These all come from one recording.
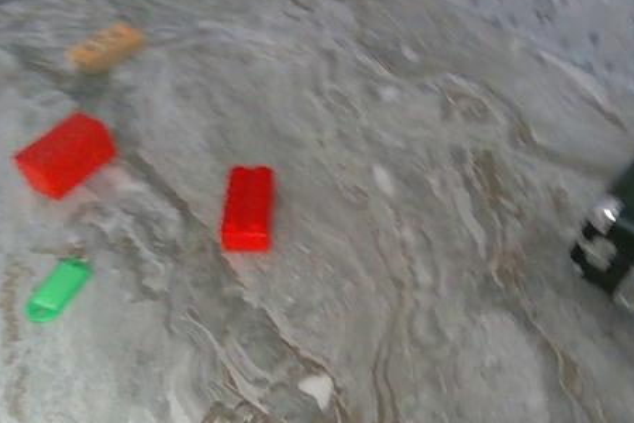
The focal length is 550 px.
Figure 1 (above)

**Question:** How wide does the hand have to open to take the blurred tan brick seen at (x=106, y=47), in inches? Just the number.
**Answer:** 1.4

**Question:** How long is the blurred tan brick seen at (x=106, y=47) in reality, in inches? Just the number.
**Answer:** 2.6

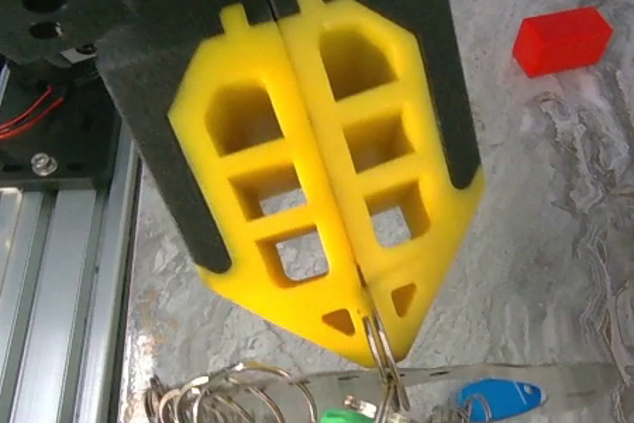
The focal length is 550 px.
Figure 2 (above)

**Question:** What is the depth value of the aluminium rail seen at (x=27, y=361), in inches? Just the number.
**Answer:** 10.8

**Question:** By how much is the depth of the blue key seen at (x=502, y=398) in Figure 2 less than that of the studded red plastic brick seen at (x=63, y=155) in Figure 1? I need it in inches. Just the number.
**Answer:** 4.2

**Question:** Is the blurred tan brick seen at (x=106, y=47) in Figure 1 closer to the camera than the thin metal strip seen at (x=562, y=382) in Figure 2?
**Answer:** no

